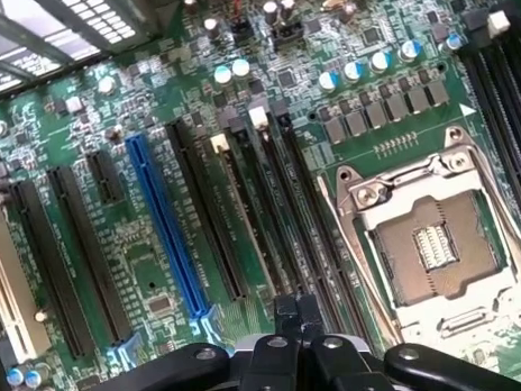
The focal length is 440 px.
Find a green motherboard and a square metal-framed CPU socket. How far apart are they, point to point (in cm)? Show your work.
Green motherboard: at (161, 279), depth ≈ 21.6 cm
Square metal-framed CPU socket: at (430, 246), depth ≈ 21.1 cm
Difference in the image plane ≈ 13.1 cm
Depth difference = 21.6 − 21.1 = 0.5 cm
Distance = √(difference in the image plane² + depth difference²) = √(13.1² + 0.5²) = 13.1 cm
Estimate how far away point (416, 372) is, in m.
0.097
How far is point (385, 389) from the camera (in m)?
0.085
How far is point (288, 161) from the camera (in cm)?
21.2
